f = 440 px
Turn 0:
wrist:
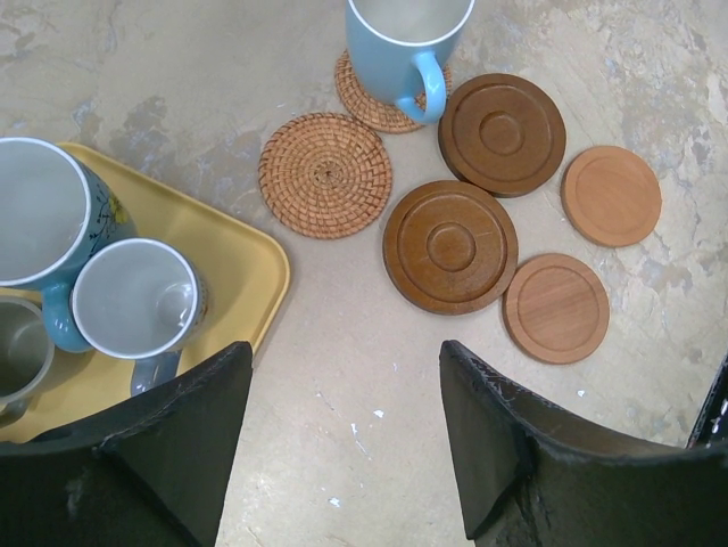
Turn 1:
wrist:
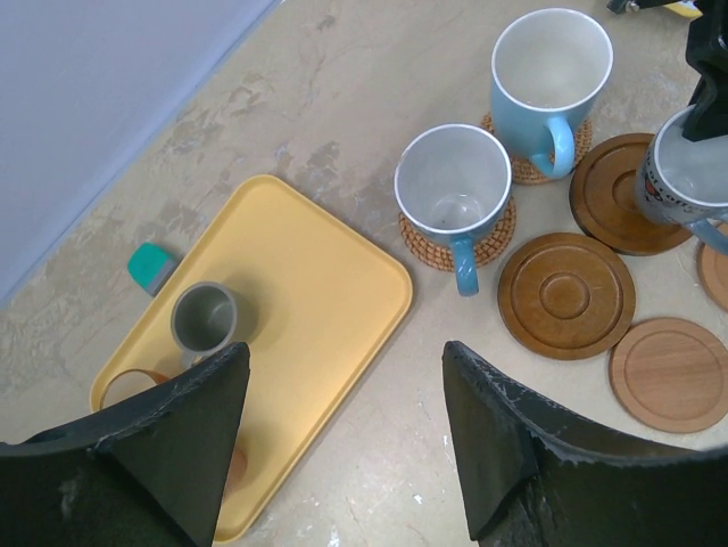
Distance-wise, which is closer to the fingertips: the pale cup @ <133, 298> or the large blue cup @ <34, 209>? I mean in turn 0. It's the pale cup that's closer.
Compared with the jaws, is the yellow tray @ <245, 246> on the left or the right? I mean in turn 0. left
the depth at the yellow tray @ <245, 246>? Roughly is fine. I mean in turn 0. The depth is 14 in.
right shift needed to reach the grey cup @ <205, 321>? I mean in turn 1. no
